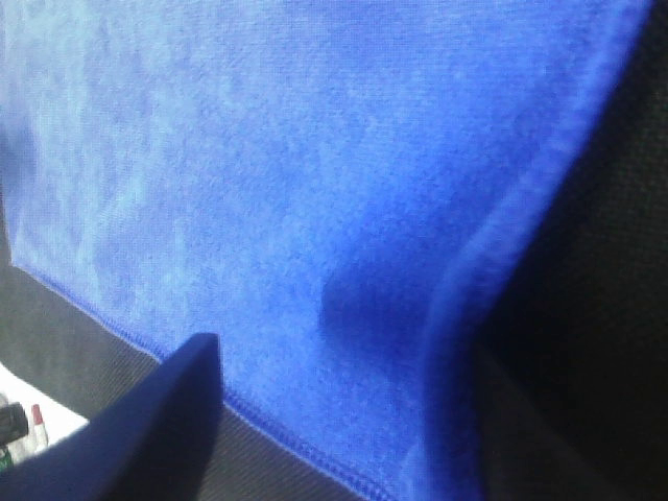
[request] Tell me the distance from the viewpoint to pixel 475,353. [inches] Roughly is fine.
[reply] About 4 in
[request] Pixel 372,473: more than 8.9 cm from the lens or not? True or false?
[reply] True
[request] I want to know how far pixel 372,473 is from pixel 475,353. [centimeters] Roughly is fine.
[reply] About 5 cm
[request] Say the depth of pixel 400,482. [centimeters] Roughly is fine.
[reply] About 13 cm
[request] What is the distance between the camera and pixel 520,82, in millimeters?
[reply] About 97 mm
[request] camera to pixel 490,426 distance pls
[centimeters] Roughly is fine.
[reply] About 10 cm
